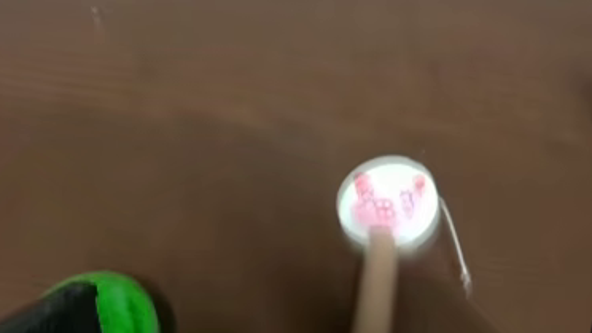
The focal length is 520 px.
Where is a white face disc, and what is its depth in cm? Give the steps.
Location: (387, 198)
Endpoints: (338, 203), (438, 203)
Size in pixels = 438 - 338 = 100 px
True size ≈ 4.9 cm
Depth = focal length * true size / size in pixels = 520 * 4.9 / 100 = 25.5 cm
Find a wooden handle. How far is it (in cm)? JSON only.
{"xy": [376, 292], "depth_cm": 22.0}
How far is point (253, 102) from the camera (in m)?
0.32
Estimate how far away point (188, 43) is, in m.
0.36
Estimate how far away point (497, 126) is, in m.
0.32
